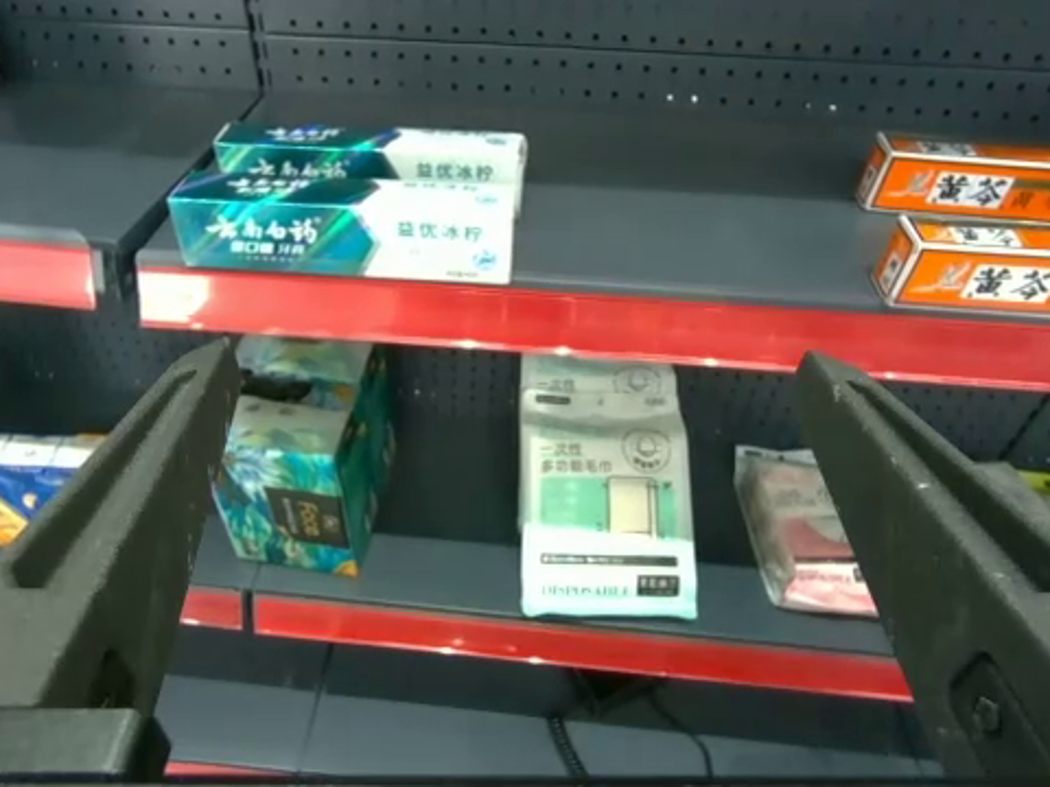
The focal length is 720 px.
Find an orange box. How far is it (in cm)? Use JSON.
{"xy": [1044, 272], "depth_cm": 40.7}
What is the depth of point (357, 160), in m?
0.478
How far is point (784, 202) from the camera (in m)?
0.530
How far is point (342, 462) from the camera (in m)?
0.634
